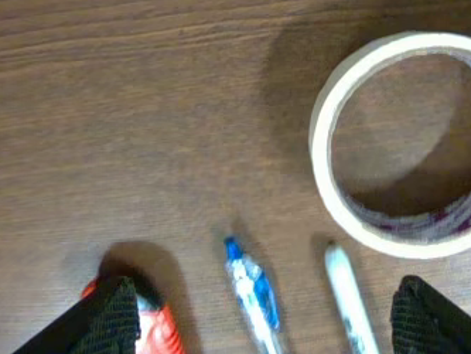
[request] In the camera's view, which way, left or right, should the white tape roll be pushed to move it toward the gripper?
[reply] Left.
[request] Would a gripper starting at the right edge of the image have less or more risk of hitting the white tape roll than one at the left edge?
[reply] More.
